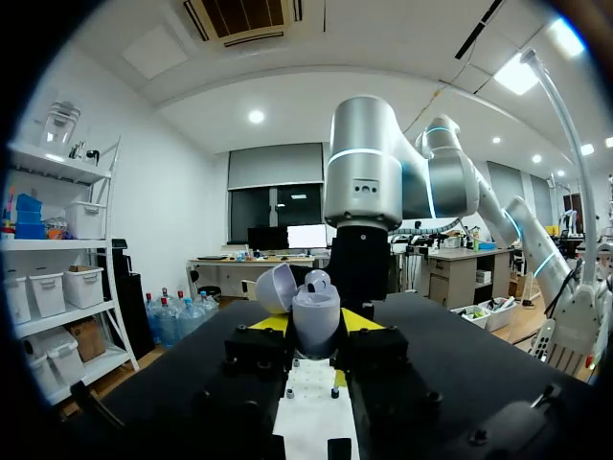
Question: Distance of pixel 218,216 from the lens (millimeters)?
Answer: approx. 2974 mm

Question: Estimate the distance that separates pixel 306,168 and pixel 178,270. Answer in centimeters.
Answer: approx. 236.1 cm

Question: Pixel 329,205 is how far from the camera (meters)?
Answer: approx. 0.227 m

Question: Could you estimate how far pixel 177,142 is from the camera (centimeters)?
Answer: approx. 197.8 cm

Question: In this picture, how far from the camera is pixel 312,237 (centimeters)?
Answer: approx. 272.9 cm

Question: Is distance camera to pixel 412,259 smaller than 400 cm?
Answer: yes

